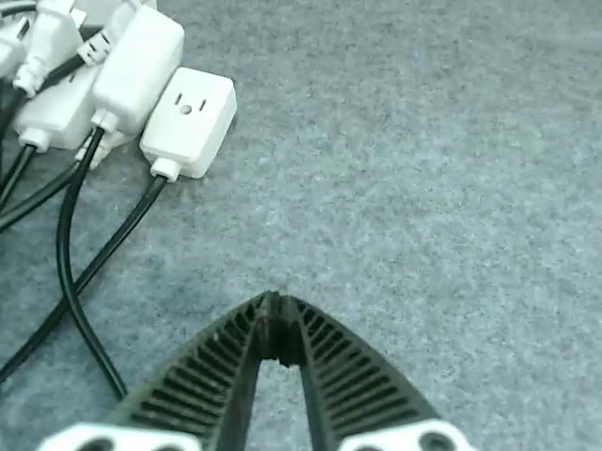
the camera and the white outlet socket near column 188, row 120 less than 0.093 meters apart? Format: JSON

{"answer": false}

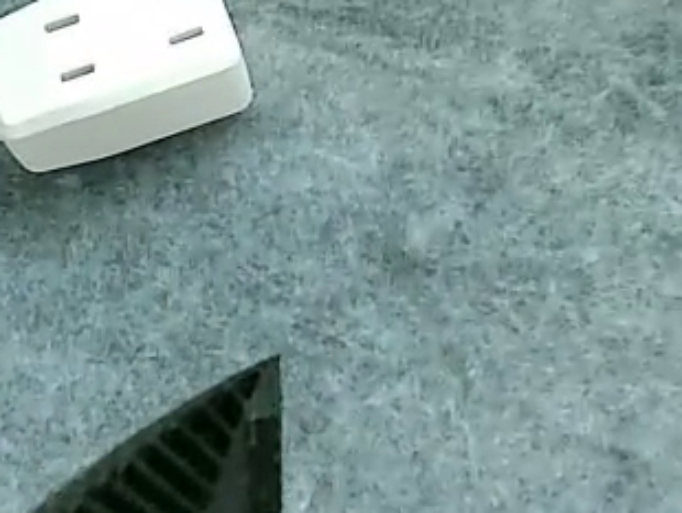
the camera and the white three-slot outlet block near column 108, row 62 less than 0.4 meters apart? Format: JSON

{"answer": true}

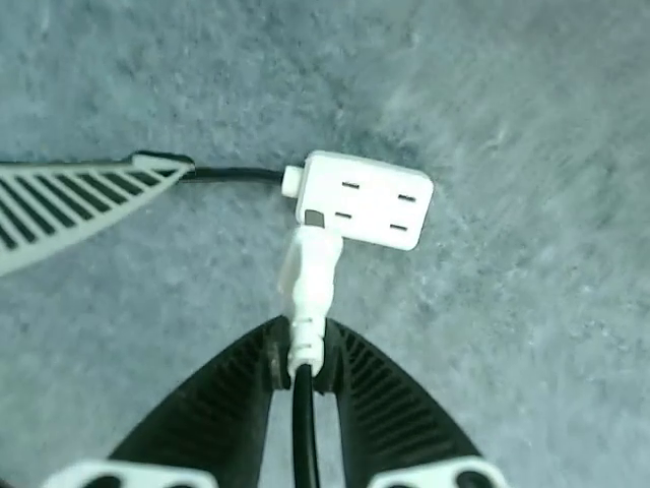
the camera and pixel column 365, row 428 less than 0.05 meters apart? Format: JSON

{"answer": false}

